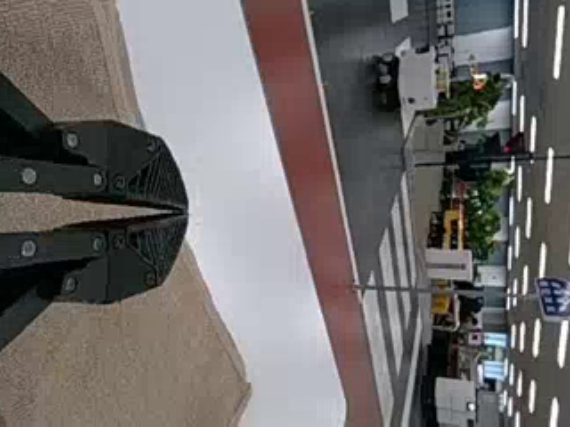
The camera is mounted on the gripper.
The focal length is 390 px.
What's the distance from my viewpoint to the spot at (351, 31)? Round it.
386 cm
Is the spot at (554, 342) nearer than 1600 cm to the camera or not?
Yes
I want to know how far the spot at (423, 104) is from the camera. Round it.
463 cm
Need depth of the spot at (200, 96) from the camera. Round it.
39 cm
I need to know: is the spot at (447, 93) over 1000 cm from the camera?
No
